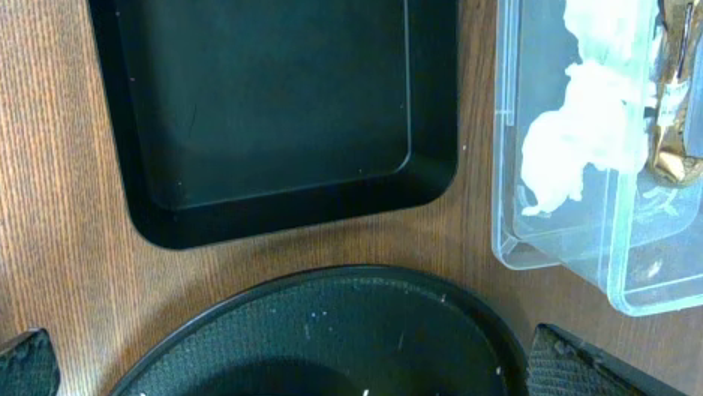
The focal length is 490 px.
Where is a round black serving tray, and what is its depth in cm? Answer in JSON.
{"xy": [370, 342], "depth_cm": 35.2}
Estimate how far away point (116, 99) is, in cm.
25.8
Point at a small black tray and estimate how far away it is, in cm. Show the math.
Location: (273, 14)
Endpoints: (104, 79), (456, 79)
Apparent size = 456 - 104 = 352 px
Actual size ~ 20.1 cm
Distance from the camera = focal length * actual size / apparent size = 490 * 20.1 / 352 = 28.0 cm
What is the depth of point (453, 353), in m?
0.375
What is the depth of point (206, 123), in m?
0.284
